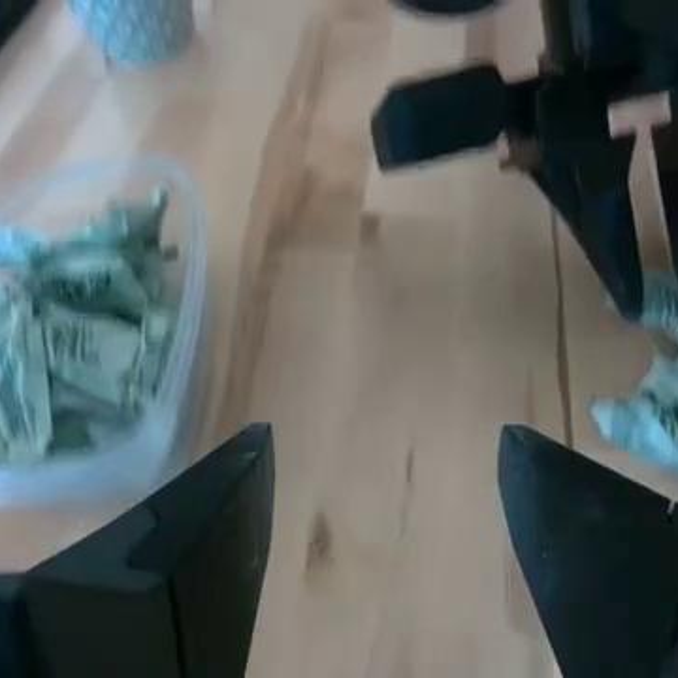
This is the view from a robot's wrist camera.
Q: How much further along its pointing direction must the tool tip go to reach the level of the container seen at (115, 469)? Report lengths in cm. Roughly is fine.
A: 7 centimeters.
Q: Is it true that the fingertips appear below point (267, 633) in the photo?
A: No.
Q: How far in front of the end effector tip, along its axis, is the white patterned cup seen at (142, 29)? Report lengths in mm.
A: 308 millimeters.
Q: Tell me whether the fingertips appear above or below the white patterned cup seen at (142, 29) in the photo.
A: Below.
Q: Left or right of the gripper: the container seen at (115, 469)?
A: Left.
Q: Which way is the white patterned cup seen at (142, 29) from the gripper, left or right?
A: Left.
